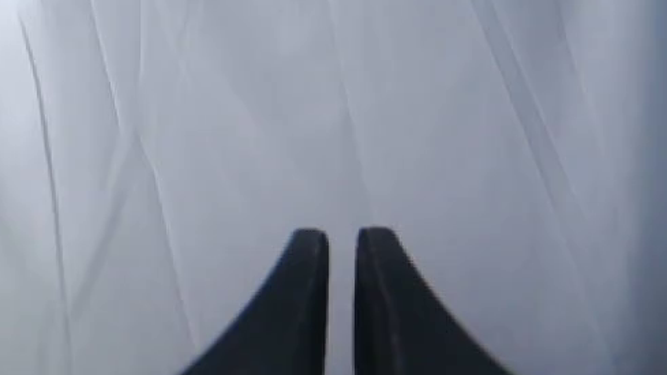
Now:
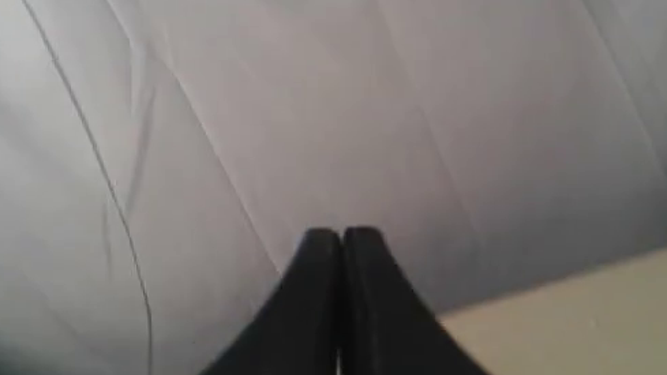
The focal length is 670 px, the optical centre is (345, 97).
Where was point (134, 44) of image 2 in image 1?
[123, 128]
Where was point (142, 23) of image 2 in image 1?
[136, 110]
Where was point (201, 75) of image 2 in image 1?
[177, 168]
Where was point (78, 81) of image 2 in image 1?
[60, 153]
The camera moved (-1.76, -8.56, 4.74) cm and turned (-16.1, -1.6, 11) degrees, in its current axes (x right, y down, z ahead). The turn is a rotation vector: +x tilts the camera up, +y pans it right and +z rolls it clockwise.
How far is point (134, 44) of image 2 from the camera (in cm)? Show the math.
Same point in image 1: (123, 128)
Lens distortion: small
Without the rotation = (123, 128) rotated by (16.1, 1.6, -11) degrees = (132, -20)
Disparity in y = -20 - 44 = -64 px
Pixels from centre = -20 - 97 = -117 px
Depth = (focal length · move down - pixels from centre · move ahead) / disparity = (670 · (-8.56) - (-117) · 4.74) / (-64) = (-5735.2 - (-554.58)) / (-64) = -5180.62 / (-64) = 80.9 cm
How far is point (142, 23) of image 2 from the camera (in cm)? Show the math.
Same point in image 1: (136, 110)
Lens distortion: small
Without the rotation = (136, 110) rotated by (16.1, 1.6, -11) degrees = (139, -41)
Disparity in y = -41 - 23 = -64 px
Pixels from centre = -41 - 97 = -138 px
Depth = (focal length · move down - pixels from centre · move ahead) / disparity = (670 · (-8.56) - (-138) · 4.74) / (-64) = (-5735.2 - (-654.12)) / (-64) = -5081.08 / (-64) = 79.4 cm
